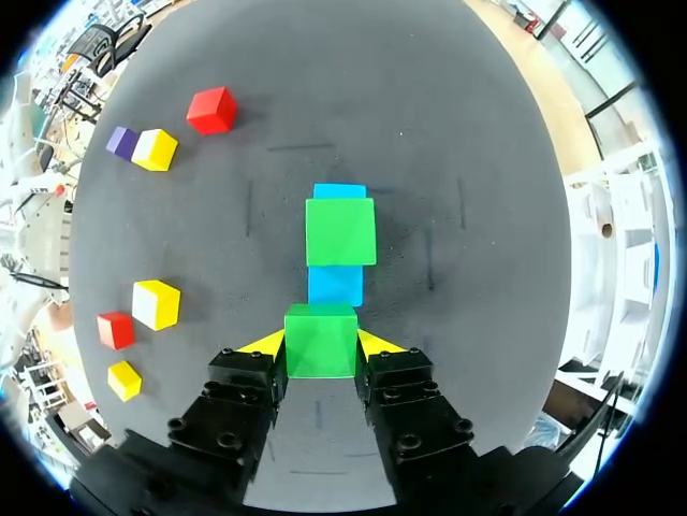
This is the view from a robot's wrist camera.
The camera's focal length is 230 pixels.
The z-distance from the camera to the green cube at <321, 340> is 9 centimetres.
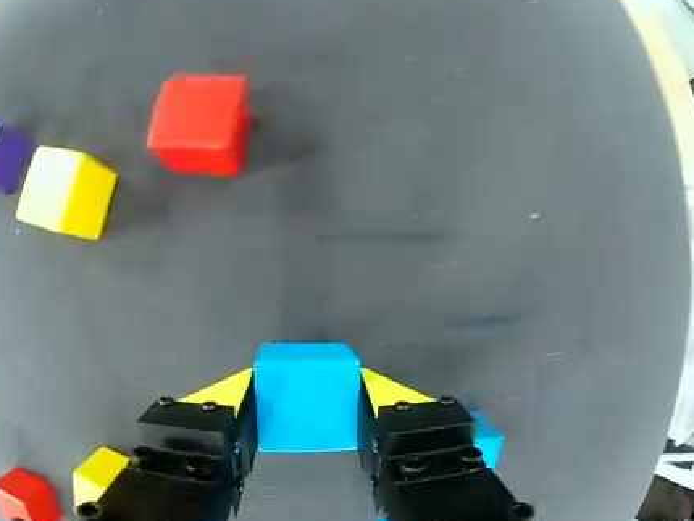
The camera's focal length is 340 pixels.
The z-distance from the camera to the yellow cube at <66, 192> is 9 centimetres.
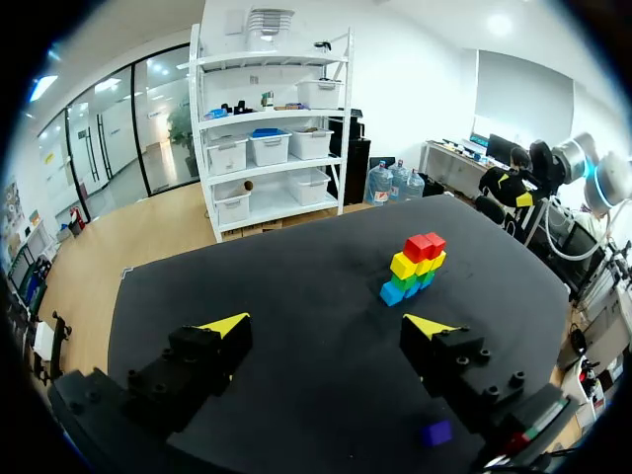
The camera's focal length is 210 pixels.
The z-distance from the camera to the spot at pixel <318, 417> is 19 centimetres.
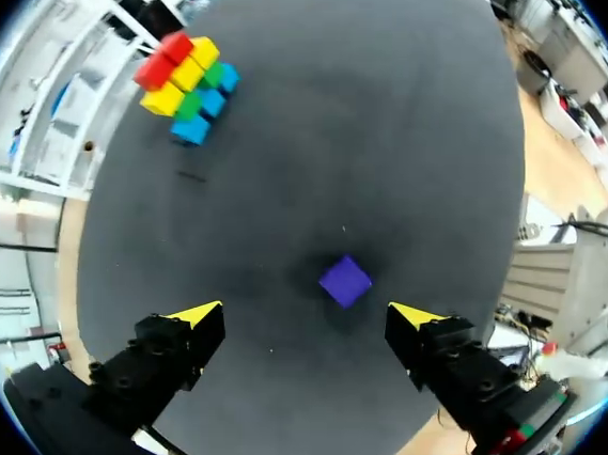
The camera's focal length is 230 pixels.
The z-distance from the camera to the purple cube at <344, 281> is 16 centimetres.
